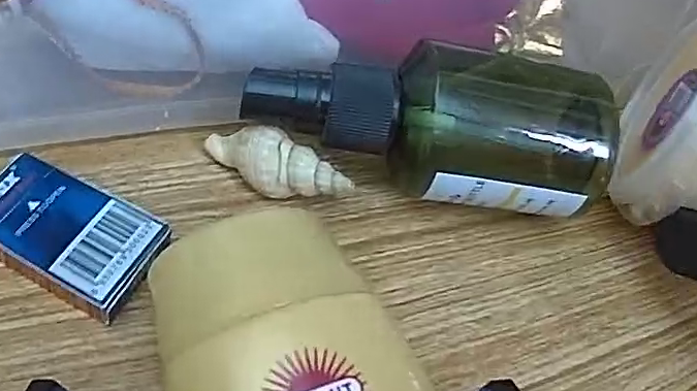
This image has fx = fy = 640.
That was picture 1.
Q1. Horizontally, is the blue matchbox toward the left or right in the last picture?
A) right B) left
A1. B) left

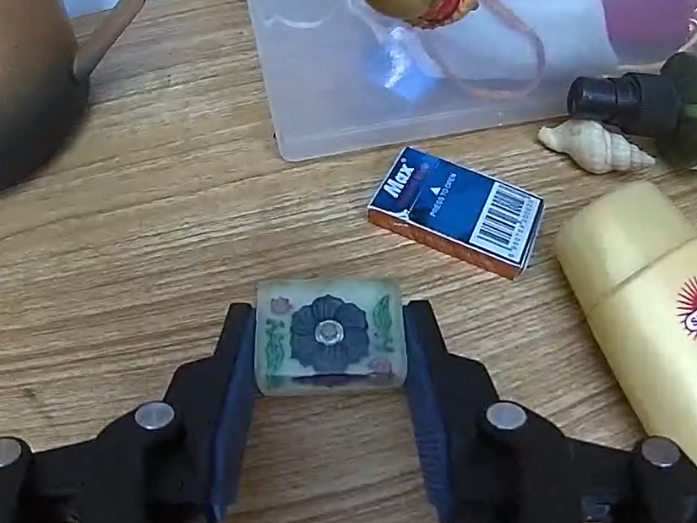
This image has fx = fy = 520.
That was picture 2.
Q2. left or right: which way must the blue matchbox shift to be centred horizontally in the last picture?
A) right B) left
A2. B) left

